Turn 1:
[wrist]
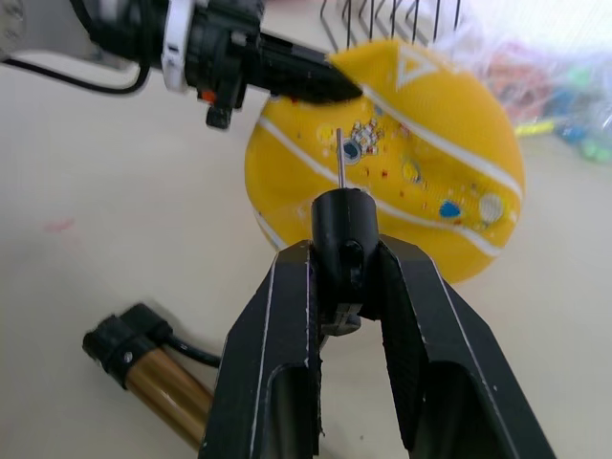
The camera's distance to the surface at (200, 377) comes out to 9 inches.
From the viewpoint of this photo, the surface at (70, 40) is 8 inches away.
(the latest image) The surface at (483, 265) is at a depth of 8 inches.
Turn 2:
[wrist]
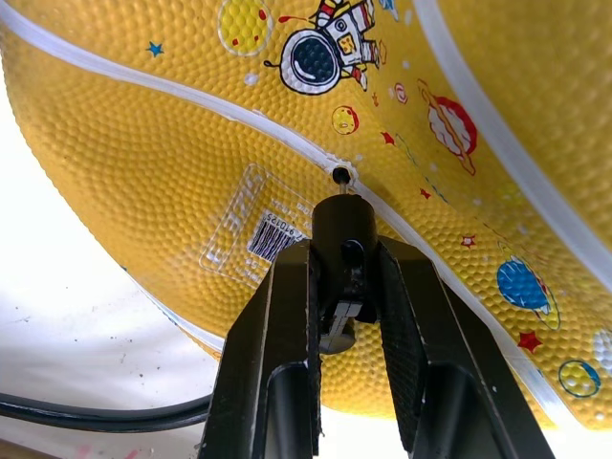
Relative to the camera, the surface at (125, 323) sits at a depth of 7 inches.
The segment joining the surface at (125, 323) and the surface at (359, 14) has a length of 6 inches.
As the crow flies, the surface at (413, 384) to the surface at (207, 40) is 4 inches.
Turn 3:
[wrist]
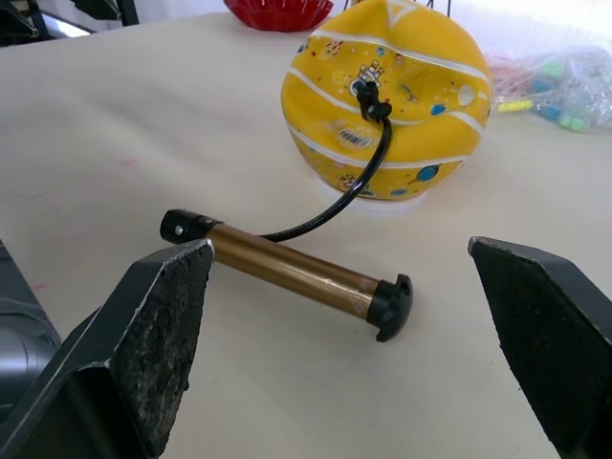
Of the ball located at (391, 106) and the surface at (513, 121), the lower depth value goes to the ball located at (391, 106).
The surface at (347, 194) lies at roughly 10 inches from the camera.
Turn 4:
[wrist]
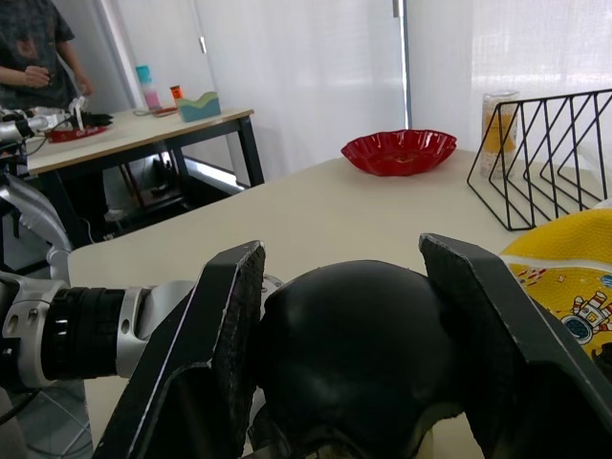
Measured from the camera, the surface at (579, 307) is 9 inches away.
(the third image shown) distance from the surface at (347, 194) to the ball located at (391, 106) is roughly 3 inches
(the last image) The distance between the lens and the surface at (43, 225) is 55 inches.
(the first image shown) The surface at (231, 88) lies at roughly 8 inches from the camera.
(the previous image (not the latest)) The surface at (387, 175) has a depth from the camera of 11 inches.
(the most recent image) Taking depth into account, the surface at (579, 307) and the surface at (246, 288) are 9 inches apart.
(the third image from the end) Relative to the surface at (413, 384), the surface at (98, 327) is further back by 4 inches.
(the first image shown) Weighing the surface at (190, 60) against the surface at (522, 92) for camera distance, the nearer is the surface at (190, 60).
